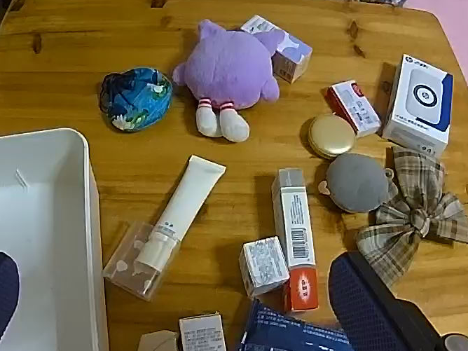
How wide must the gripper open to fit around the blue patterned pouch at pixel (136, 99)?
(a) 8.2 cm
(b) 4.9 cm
a
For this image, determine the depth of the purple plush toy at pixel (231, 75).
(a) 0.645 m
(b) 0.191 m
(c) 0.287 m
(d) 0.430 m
d
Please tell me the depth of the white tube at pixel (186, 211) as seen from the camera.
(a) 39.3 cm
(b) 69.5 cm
a
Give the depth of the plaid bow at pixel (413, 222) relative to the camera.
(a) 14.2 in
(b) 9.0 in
a
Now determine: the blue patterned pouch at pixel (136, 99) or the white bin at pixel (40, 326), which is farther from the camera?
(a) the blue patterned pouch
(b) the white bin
a
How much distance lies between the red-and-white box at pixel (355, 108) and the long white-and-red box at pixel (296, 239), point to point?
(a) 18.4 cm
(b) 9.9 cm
a
